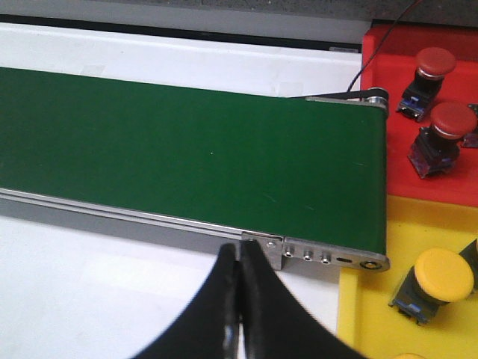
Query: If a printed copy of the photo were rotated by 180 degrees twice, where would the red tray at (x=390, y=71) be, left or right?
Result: Right
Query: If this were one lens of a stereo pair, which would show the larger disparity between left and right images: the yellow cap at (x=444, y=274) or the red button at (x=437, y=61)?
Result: The yellow cap
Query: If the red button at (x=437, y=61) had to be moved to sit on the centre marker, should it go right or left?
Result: Left
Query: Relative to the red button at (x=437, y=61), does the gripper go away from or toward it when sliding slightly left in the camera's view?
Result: Away from
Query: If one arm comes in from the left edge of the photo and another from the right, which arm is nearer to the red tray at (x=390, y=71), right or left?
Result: Right
